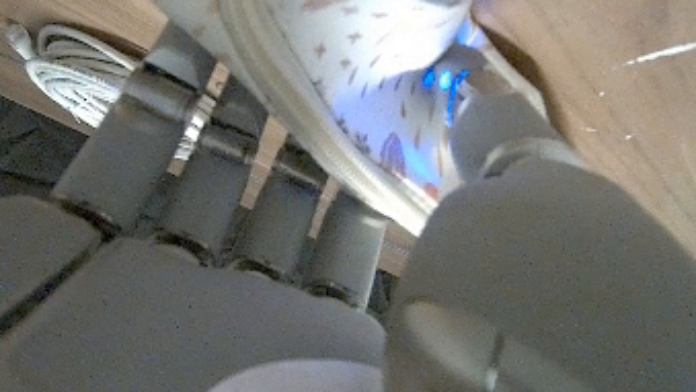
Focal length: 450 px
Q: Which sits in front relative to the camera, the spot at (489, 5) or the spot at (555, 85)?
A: The spot at (489, 5).
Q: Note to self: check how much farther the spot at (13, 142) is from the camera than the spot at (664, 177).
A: Roughly 45.6 centimetres.
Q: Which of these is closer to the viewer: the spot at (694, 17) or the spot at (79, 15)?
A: The spot at (694, 17).
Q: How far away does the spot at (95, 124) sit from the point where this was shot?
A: Roughly 36.4 centimetres.
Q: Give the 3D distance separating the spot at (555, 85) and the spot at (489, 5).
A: Roughly 4.5 centimetres.
